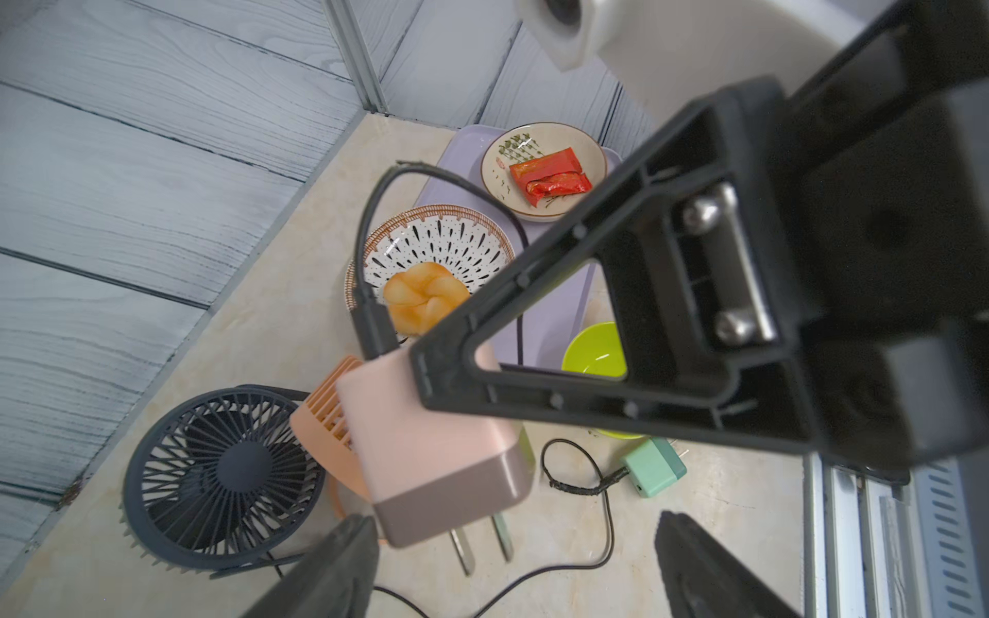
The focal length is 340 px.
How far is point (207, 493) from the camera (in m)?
0.25
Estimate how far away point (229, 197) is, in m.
0.45
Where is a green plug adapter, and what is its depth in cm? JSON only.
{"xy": [654, 464], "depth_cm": 32.1}
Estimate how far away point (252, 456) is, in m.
0.28
